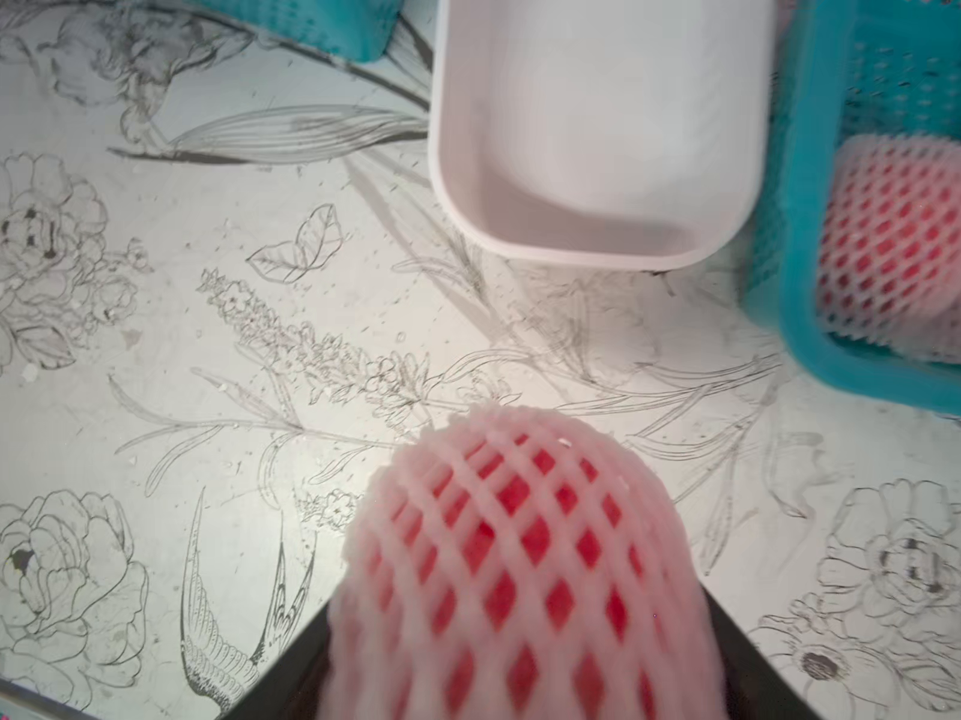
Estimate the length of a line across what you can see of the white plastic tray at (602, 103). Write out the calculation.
Physical size ≈ 16.2 cm
Edge pixels: (430, 135), (765, 135)
Apparent size = 765 - 430 = 335 px
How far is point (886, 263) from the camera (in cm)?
18.7
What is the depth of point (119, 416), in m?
0.266
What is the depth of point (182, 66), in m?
0.271
